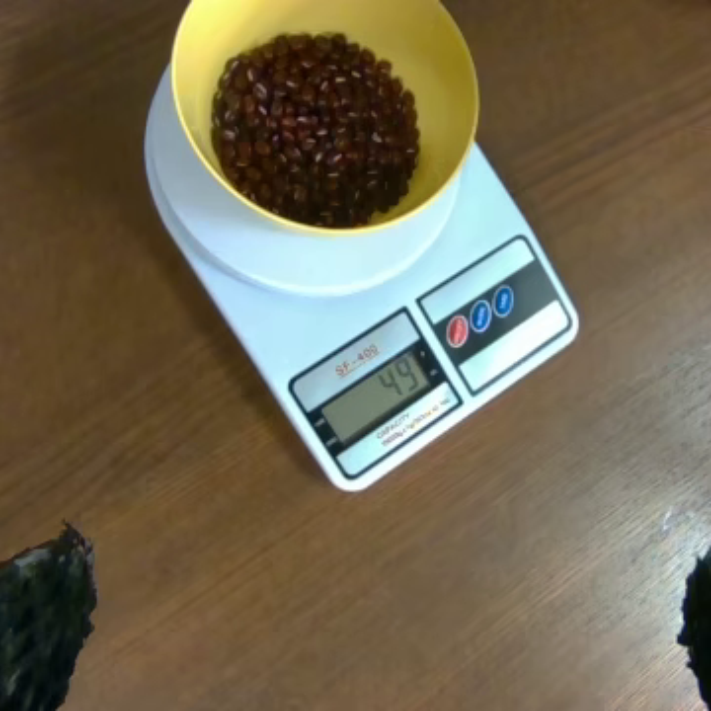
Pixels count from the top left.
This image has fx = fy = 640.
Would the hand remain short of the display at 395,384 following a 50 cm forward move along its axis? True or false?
false
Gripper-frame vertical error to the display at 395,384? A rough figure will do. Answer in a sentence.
In the tool frame, the vertical correction needed to align with the display at 395,384 is 8 cm down.
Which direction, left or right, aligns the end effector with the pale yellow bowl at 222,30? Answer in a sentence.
For the pale yellow bowl at 222,30, it's left.
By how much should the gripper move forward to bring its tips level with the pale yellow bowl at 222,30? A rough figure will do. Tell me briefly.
Estimated 22 cm.
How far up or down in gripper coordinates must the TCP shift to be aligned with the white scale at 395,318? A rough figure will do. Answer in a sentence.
The TCP, moving up or down in the gripper's own frame to center on the white scale at 395,318, needs to go 5 cm down.
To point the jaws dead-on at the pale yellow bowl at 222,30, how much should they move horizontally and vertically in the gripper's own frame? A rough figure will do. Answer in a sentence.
Shift 7 cm to the left and 8 cm up.
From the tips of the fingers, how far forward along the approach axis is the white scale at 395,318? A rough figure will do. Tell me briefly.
About 21 cm.
